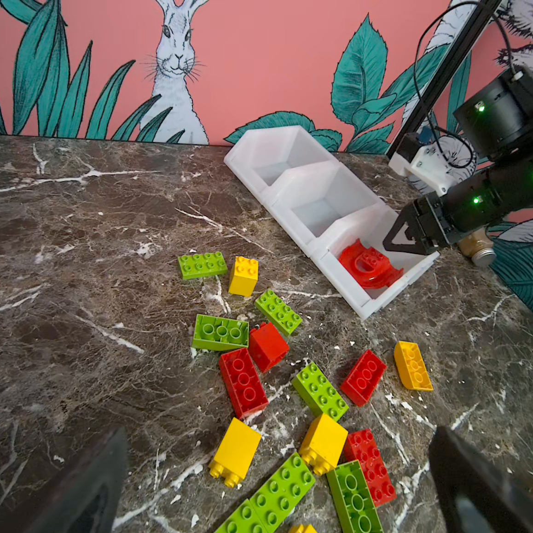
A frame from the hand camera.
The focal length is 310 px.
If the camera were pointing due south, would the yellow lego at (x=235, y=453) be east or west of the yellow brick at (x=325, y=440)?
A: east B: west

A: east

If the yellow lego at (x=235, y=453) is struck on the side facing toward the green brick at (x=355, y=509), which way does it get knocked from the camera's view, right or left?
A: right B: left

B: left

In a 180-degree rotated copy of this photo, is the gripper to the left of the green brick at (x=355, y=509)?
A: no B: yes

A: no

